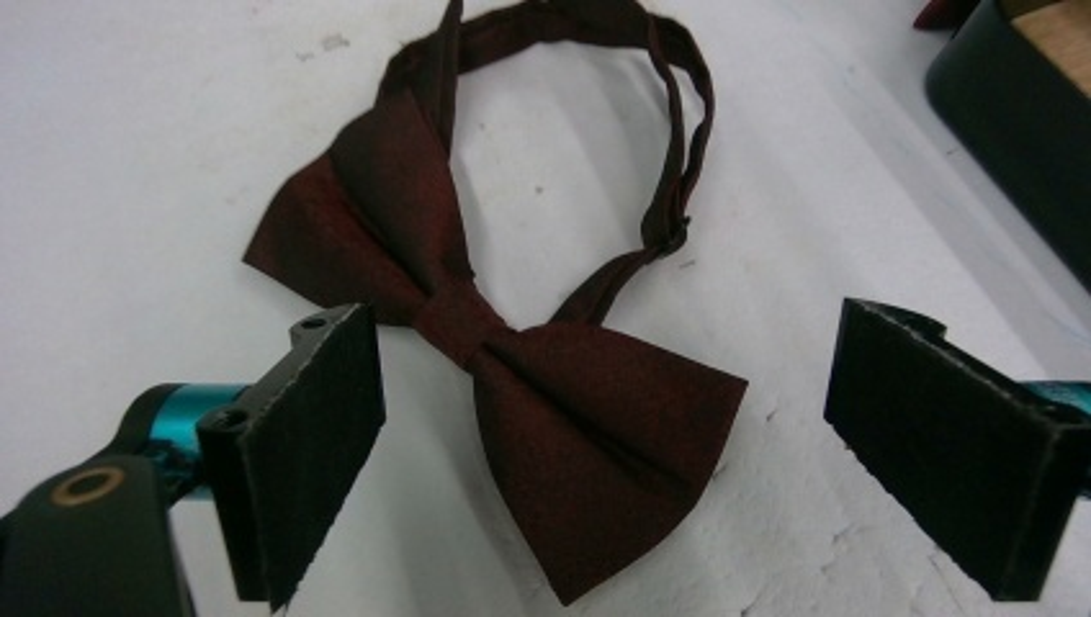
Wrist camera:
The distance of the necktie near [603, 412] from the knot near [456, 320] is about 3.7 cm.
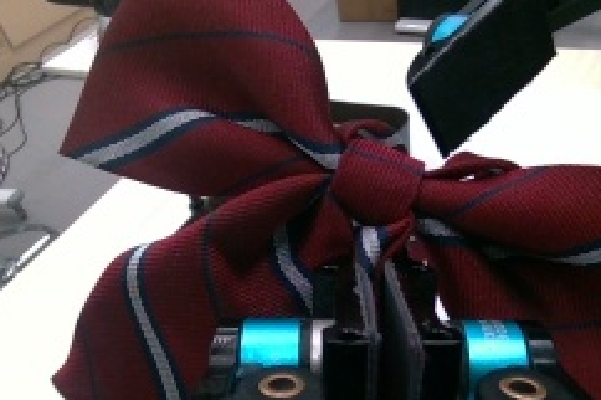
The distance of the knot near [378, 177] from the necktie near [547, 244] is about 2.9 cm.
